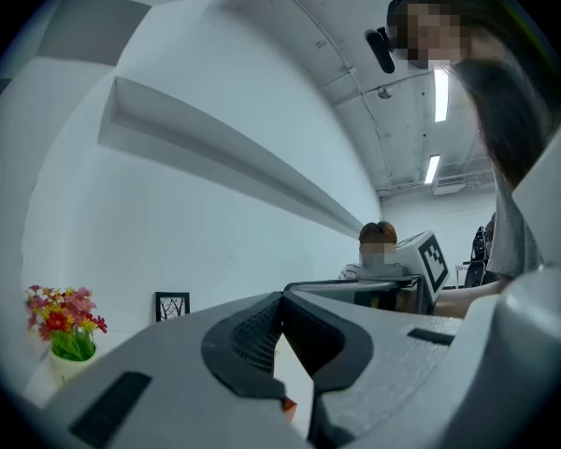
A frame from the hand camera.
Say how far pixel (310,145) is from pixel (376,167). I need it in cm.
333.4cm
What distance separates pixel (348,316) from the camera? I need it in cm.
6.2cm
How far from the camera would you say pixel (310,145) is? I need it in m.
0.874m
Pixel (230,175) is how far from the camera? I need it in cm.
59.9cm
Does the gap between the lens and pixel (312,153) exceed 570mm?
yes
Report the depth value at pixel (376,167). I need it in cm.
311.8cm
